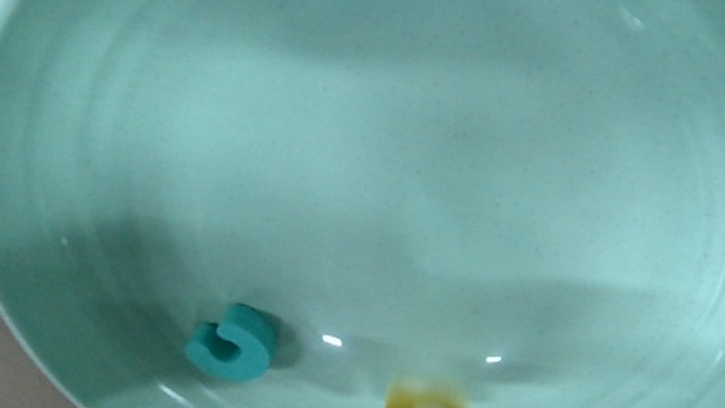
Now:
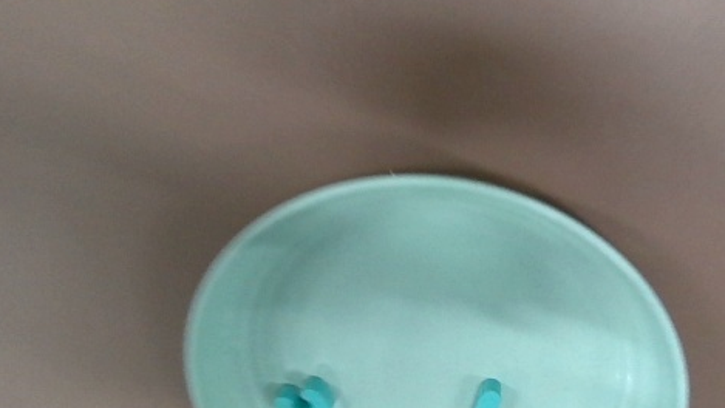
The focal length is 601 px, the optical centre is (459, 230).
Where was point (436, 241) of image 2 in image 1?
[343, 21]
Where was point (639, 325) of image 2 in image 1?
out of view
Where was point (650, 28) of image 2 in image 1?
out of view
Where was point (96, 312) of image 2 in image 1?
out of view
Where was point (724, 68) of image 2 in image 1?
out of view
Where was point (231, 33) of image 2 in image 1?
out of view
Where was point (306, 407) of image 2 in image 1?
[232, 351]
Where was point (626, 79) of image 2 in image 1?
out of view
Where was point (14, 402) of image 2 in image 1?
out of view
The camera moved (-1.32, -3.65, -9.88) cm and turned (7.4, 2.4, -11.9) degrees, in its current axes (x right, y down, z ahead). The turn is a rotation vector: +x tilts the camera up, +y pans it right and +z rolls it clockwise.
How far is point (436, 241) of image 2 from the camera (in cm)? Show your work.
Match in image 1: (343, 21)
Lens distortion: small
Corrected for the turn = (343, 21) rotated by (-7.4, -2.4, 11.9) degrees = (358, 82)
Parallax in y = 82 - 241 = -159 px
Pixels from centre = 82 - 230 = -148 px
Depth = (focal length * move down - pixels from centre * move ahead) / parallax = (601 * (-3.65) - (-148) * (-9.88)) / (-159) = (-2193.65 - 1462.24) / (-159) = -3655.89 / (-159) = 23.0 cm
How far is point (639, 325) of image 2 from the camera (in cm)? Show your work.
Match in image 1: out of view, so can't triangulate
Depth ~ 22.6 cm
